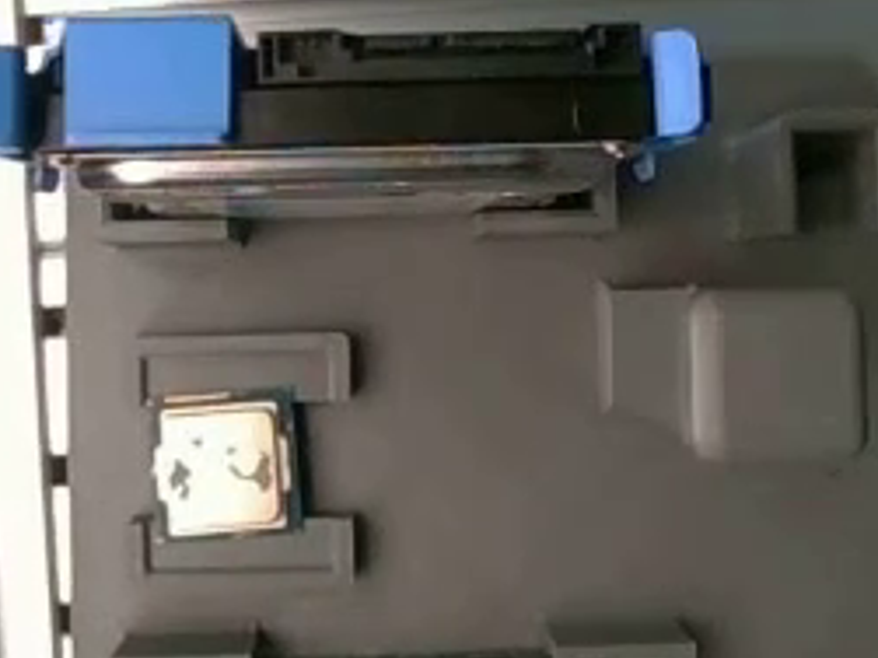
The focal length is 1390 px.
> How wide is the small chip near <222, 446> where the fingers would close on it?
1.4 inches
